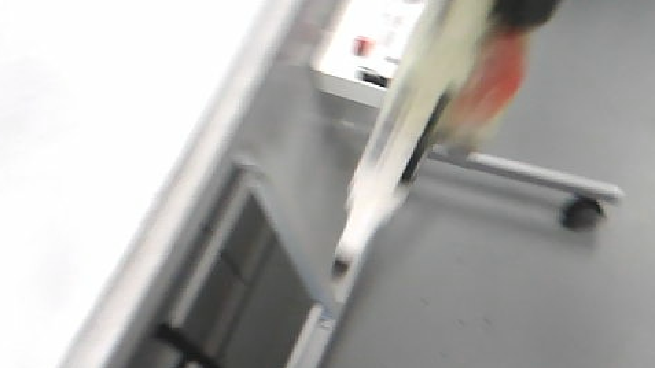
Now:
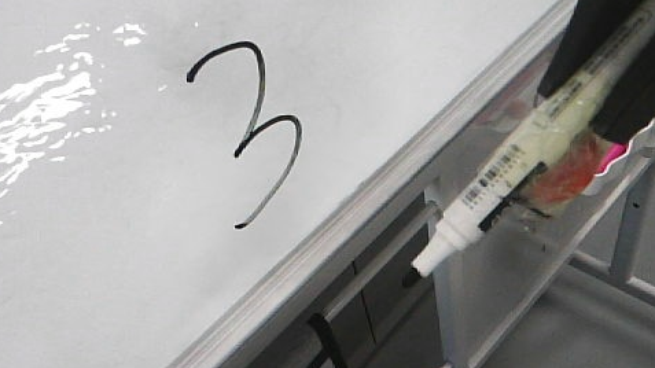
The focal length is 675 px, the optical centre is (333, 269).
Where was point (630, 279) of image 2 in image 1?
[469, 155]
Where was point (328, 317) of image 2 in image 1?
[177, 323]
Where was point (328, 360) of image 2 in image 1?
[193, 364]
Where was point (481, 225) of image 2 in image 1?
moved
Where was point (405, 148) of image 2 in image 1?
[201, 135]
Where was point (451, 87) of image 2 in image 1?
[232, 51]
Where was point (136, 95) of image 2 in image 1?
out of view
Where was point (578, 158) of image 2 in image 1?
moved
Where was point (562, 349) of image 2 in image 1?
[422, 238]
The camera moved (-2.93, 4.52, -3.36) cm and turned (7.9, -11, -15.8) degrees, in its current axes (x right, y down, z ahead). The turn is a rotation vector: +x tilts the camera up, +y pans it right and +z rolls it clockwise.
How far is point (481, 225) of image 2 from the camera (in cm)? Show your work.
In image 1: it moved, so can't triangulate
Depth by eye ≈ 21.0 cm
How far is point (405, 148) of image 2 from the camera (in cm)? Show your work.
In image 1: (201, 135)
Lens distortion: small
Corrected for the turn = (201, 135) rotated by (-7.9, 11, 15.8) degrees = (359, 218)
Shift in y = 218 − 148 = 70 px
Pixels from centre = 218 − 269 = -51 px
Depth = (focal length × move down − pixels from centre × move ahead) / shift = (675 × 4.52 − (-51) × (-3.36)) / 70 = (3051 − 171.36) / 70 = 2879.64 / 70 = 41.1 cm
